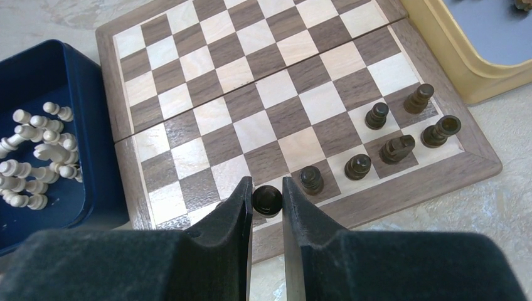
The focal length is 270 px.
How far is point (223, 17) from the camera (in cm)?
26.7
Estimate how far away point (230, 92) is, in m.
0.245
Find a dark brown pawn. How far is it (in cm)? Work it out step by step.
Position in the image: (416, 103)
Edge pixels: (407, 111), (432, 86)
Size in pixels = √((432 − 407)² + (111 − 86)²) = 35 px
Real size ≈ 2.7 cm
Depth = focal length × real size ÷ size in pixels = 270 × 2.7 ÷ 35 = 20.8 cm
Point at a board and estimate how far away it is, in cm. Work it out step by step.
Position in the image: (281, 125)
Edge pixels: (131, 218), (456, 94)
Size in pixels = √((456 − 131)² + (218 − 94)²) = 348 px
Real size ≈ 28.4 cm
Depth = focal length × real size ÷ size in pixels = 270 × 28.4 ÷ 348 = 22.0 cm
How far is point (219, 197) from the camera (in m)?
0.224
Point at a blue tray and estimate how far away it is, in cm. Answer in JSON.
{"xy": [49, 74], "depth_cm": 29.4}
